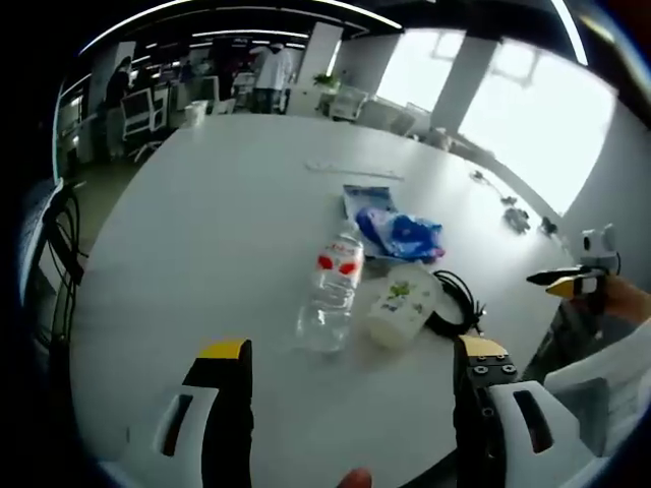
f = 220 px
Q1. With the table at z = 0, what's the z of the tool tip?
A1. I'd estimate 10 cm.

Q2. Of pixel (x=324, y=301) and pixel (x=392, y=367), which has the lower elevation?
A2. It's pixel (x=392, y=367).

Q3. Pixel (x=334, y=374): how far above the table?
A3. It's 0 cm up.

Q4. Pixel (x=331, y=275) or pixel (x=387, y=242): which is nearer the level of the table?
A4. Pixel (x=387, y=242) is lower.

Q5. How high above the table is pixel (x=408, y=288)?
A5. Its height is 6 cm.

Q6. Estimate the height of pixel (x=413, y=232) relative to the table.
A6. Its height is 3 cm.

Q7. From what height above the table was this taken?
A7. It's 22 cm up.

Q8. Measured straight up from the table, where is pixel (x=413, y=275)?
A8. Its height is 6 cm.

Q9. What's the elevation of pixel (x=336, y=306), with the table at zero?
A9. It's 5 cm up.

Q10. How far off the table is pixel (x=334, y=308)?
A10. It's 5 cm up.

